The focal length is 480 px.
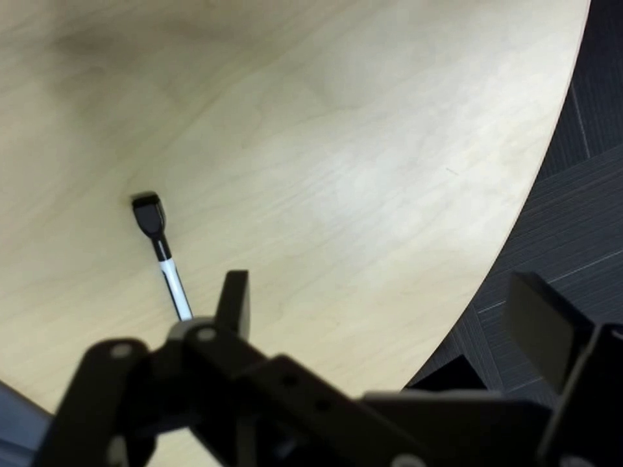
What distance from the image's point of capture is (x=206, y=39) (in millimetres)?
295

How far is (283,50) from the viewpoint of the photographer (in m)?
0.30

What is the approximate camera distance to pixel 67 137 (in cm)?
30.6

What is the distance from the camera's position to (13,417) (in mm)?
365

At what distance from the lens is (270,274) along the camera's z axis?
35.9 centimetres

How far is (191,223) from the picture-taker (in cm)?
33.7

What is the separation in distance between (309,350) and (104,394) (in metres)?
0.31

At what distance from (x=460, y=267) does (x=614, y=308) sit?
1.19m

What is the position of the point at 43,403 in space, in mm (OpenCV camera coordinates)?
(-218, 138, 377)

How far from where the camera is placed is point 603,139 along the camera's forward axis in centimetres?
113.1

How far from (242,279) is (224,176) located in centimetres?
19.2

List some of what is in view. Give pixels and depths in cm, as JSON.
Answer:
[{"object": "sharpie", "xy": [175, 288], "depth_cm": 34.5}]

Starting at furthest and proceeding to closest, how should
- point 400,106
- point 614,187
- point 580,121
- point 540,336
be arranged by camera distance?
point 614,187 → point 580,121 → point 400,106 → point 540,336

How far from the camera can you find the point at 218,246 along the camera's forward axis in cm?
34.6

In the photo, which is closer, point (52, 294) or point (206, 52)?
point (206, 52)

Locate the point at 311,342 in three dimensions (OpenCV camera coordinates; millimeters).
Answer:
(0, 88, 385)

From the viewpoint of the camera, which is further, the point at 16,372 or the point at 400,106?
the point at 16,372

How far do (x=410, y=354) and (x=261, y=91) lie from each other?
0.794 feet
